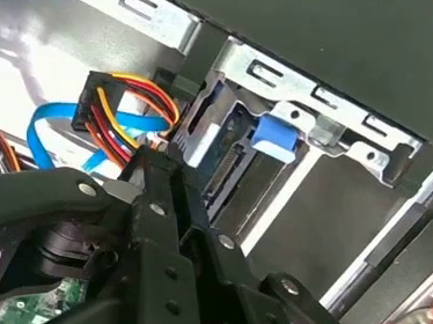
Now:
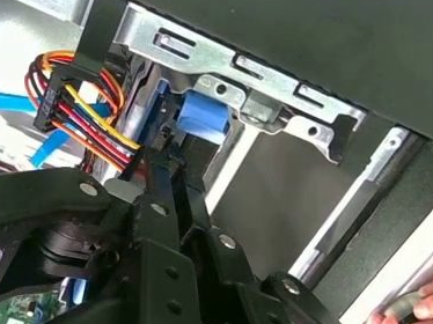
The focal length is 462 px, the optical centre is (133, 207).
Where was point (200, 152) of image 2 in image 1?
[266, 169]
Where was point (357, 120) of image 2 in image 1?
[413, 149]
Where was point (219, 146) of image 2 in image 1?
[284, 164]
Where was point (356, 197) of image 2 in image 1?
[405, 217]
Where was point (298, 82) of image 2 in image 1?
[367, 113]
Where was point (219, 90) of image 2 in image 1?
[293, 115]
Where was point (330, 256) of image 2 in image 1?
[378, 268]
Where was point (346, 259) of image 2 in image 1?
[393, 271]
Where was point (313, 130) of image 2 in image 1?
[371, 155]
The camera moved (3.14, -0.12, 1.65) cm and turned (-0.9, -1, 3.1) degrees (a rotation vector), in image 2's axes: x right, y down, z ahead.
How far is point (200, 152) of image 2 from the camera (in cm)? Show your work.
Same point in image 1: (266, 169)
Lens distortion: small
With the camera's turn undone = (266, 169) rotated by (0.9, 1, -3.1) degrees = (273, 154)
Parallax in x = 273 − 200 = 73 px
Pixels from centre = 273 − 133 = 140 px
Depth = (focal length × move right − pixels from centre × move ahead) ÷ parallax = (462 × 3.14 − 140 × 1.65) ÷ 73 = (1450.68 − 231) ÷ 73 = 1219.68 ÷ 73 = 16.7 cm
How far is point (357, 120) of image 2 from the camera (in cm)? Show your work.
Same point in image 1: (413, 149)
Lens distortion: small
With the camera's turn undone = (413, 149) rotated by (0.9, 1, -3.1) degrees = (421, 125)
Parallax in x = 421 − 357 = 64 px
Pixels from centre = 421 − 133 = 288 px
Depth = (focal length × move right − pixels from centre × move ahead) ÷ parallax = (462 × 3.14 − 288 × 1.65) ÷ 64 = (1450.68 − 475.2) ÷ 64 = 975.48 ÷ 64 = 15.2 cm
